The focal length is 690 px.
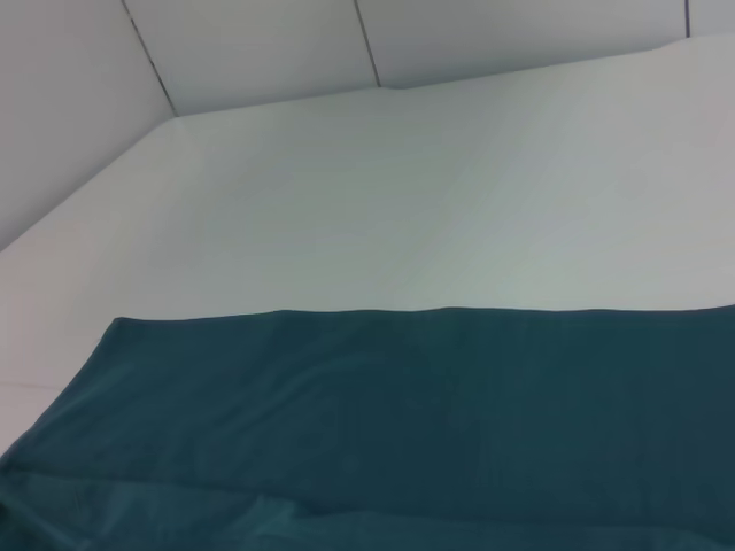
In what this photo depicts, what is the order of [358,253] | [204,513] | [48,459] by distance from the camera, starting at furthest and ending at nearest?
[358,253], [48,459], [204,513]

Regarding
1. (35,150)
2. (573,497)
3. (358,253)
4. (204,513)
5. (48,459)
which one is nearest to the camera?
(573,497)

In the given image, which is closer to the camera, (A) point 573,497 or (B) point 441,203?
(A) point 573,497

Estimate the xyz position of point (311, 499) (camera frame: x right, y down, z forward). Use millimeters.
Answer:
(-36, 127, 398)

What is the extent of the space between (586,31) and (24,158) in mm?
714

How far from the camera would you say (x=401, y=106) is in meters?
0.859

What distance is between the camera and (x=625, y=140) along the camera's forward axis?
2.051 ft

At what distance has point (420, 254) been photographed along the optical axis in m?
0.576

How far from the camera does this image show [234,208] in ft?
2.536

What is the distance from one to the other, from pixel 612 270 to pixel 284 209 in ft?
1.191

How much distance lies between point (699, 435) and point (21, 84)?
89.2cm

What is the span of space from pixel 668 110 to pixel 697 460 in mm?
401

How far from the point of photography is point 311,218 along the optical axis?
0.692 m

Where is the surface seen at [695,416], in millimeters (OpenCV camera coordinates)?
(168, 73, 367)

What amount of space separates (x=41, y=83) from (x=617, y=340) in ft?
2.720

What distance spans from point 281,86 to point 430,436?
2.299 feet

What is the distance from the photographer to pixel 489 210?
0.599 metres

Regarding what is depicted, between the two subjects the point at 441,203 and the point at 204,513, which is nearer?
the point at 204,513

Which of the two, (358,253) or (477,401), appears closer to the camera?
(477,401)

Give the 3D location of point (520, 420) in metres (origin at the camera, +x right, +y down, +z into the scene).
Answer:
(0.083, 0.082, 0.398)

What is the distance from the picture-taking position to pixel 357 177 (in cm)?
73.6

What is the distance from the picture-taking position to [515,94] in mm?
779

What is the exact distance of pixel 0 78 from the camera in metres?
0.880
